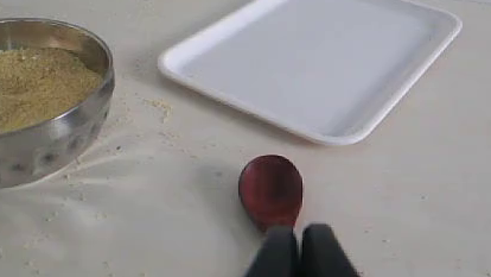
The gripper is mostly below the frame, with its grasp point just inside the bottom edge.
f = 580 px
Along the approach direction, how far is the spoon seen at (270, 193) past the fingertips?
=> 0.229 meters
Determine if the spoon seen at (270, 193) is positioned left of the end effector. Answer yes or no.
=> Yes
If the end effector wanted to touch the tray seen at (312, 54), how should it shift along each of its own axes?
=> Right by 0.013 meters, then down by 0.067 meters, then forward by 0.422 meters
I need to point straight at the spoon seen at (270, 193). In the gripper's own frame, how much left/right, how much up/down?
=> Left by 0.018 meters, then down by 0.107 meters
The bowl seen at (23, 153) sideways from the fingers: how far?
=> Left by 0.153 meters
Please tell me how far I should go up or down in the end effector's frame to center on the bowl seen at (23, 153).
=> Down by 0.065 meters
